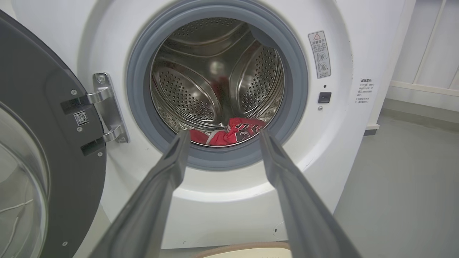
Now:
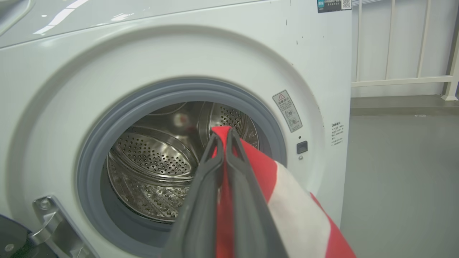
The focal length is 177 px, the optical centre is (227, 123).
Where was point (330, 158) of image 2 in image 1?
[350, 117]
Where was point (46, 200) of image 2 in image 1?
[103, 76]
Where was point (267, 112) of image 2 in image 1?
[299, 49]
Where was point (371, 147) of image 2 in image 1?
[405, 153]
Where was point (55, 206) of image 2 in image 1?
[108, 83]
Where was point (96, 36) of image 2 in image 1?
out of view
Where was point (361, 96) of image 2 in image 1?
[413, 102]
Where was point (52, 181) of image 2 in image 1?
[109, 65]
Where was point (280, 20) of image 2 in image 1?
out of view
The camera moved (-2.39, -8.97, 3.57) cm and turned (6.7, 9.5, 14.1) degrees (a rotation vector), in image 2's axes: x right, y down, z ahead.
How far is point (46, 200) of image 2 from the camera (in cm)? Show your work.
Same point in image 1: (103, 76)
Lens distortion: too large to triangulate
Estimated depth ≈ 22.9 cm
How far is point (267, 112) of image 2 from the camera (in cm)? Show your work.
Same point in image 1: (299, 49)
Lens distortion: small
Without the rotation = (299, 49) rotated by (-6.7, -9.5, -14.1) degrees = (249, 64)
Shift in y = 64 - 112 = -48 px
Pixels from centre = 64 - 123 = -59 px
Depth = (focal length × move down - pixels from centre × move ahead) / shift = (177 × (-8.97) - (-59) × 3.57) / (-48) = (-1587.69 - (-210.63)) / (-48) = -1377.06 / (-48) = 28.7 cm
